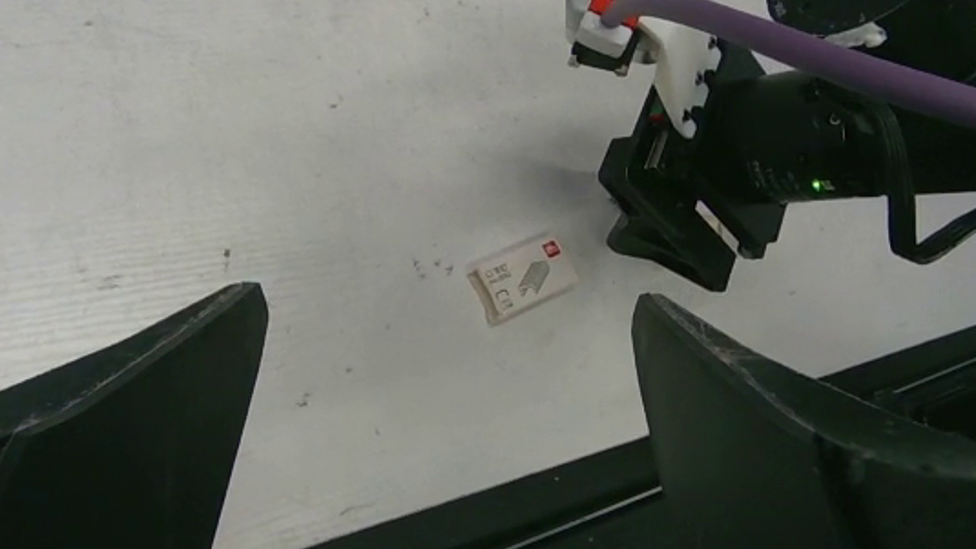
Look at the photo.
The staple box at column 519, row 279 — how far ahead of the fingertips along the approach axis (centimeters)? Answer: about 13.6 cm
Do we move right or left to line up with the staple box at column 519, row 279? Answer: right
